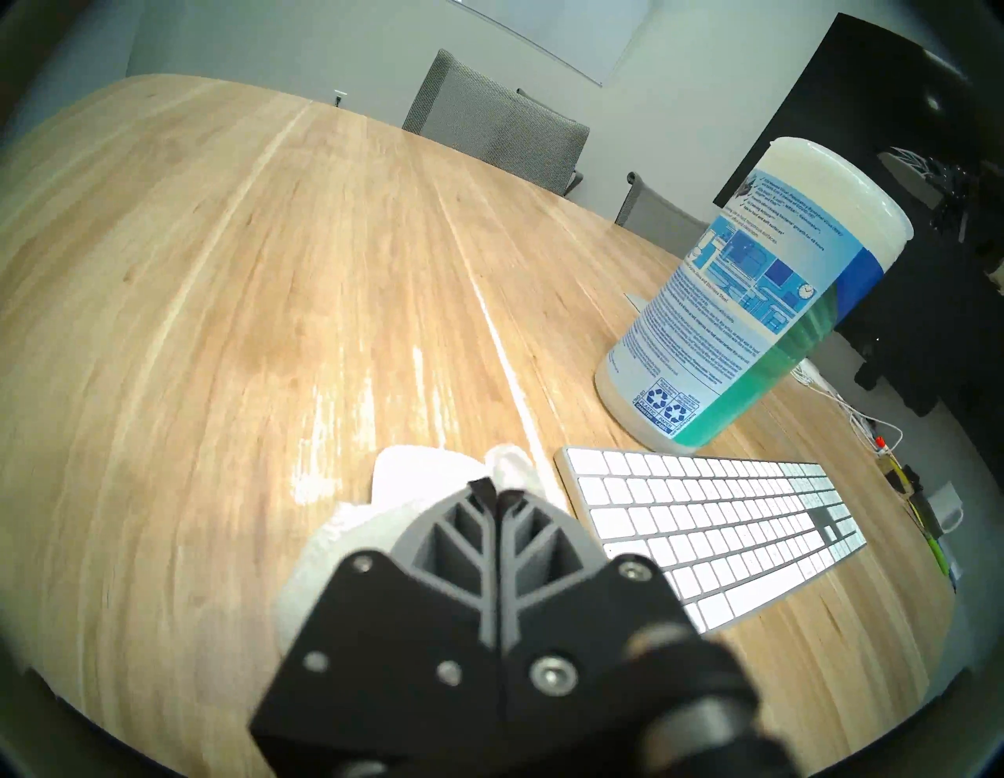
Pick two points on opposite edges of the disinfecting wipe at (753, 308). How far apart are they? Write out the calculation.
True span ~ 9.7 cm
Opposite edges: (686, 256), (809, 351)
Apparent span = sqrt((809 - 686)**2 + (351 - 256)**2) = 155 px
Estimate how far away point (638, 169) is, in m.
1.929
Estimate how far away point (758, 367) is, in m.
0.220
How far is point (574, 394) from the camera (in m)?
0.282
